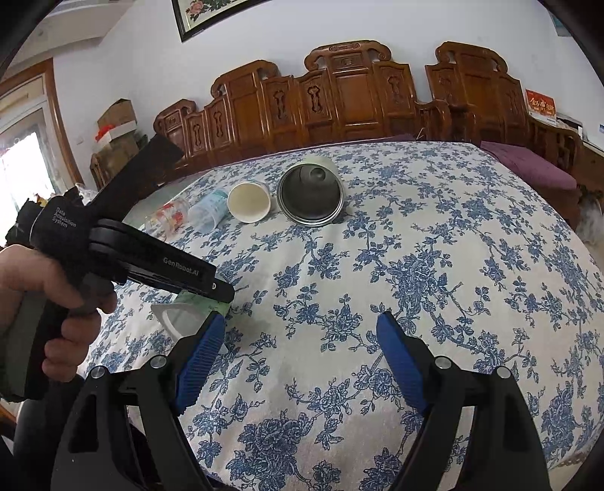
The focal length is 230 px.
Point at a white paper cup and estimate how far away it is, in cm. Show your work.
Location: (248, 201)
Endpoints: (249, 179), (249, 223)
Apparent span = 223 − 179 = 44 px
True span ≈ 7.3 cm
Depth = focal length × true span ÷ apparent span = 230 × 7.3 ÷ 44 = 38.2 cm
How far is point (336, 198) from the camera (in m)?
0.321
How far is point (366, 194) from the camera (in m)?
0.371
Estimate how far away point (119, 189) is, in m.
0.105
